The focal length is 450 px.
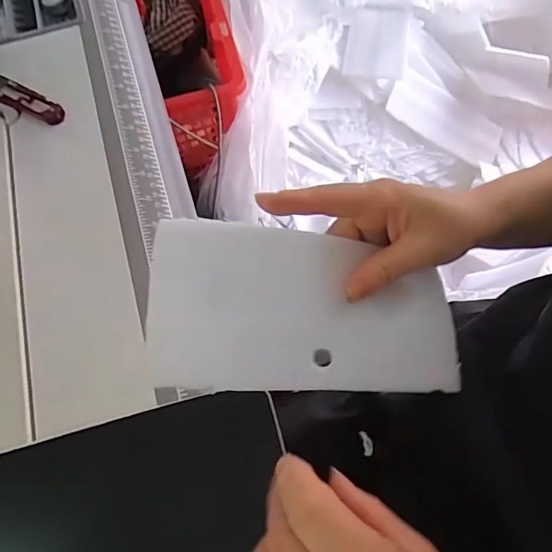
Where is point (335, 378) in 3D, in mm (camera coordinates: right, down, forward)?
(37, 64, 268)

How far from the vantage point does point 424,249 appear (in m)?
0.272

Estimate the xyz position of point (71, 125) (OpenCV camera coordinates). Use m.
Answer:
(-0.165, -0.121, 0.409)

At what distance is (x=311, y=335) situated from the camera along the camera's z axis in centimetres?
27.2

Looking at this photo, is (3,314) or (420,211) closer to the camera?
(420,211)

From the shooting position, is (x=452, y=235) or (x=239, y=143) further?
(x=239, y=143)

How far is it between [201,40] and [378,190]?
60.0cm

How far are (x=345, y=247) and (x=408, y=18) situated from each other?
2.219 ft

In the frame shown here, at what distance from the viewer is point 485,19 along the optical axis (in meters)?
0.813

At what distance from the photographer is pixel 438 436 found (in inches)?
11.06

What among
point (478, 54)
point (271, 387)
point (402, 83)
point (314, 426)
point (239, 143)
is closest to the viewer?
point (271, 387)

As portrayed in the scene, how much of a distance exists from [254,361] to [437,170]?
23.22 inches

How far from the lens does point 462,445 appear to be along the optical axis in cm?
27.2

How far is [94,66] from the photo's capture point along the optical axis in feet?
1.429

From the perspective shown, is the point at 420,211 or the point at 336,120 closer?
the point at 420,211

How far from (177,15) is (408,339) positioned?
646 millimetres

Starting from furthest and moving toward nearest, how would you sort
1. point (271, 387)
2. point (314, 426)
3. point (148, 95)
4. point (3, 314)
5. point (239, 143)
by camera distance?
point (239, 143)
point (148, 95)
point (3, 314)
point (314, 426)
point (271, 387)

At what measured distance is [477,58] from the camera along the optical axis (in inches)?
31.83

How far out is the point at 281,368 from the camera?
265 millimetres

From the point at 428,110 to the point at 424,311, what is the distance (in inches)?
21.96

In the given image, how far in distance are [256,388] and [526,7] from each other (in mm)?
901

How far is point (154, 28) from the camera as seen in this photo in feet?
2.385

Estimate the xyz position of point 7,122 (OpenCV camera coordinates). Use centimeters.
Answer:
(-21.8, -12.3, 41.6)
